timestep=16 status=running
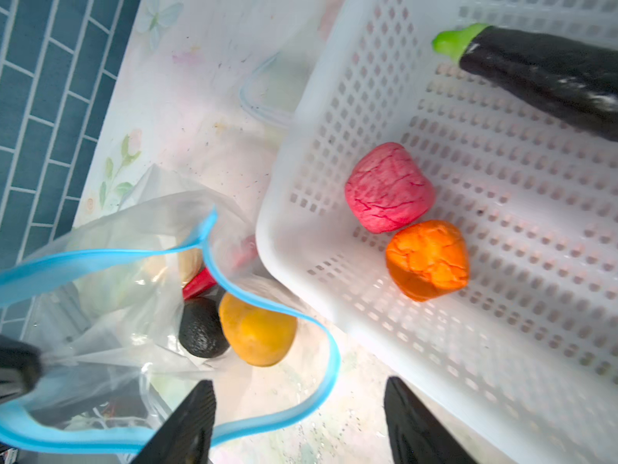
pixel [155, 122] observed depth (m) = 0.423
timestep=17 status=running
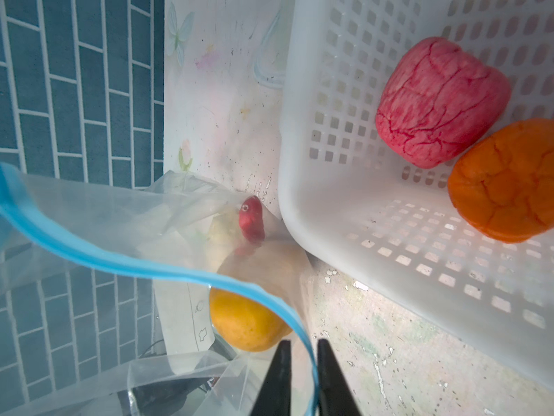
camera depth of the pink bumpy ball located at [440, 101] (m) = 0.122
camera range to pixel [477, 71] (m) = 0.114
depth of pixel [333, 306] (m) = 0.259
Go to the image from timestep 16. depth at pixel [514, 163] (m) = 0.230
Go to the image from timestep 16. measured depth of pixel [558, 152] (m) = 0.219
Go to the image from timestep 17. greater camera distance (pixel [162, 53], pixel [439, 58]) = pixel [162, 53]
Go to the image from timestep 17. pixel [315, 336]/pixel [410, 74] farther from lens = pixel [315, 336]
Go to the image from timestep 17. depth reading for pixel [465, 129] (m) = 0.122
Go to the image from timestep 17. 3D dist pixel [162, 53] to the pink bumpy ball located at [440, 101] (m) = 0.621
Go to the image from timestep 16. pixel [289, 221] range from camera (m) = 0.213
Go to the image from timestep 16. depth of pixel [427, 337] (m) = 0.181
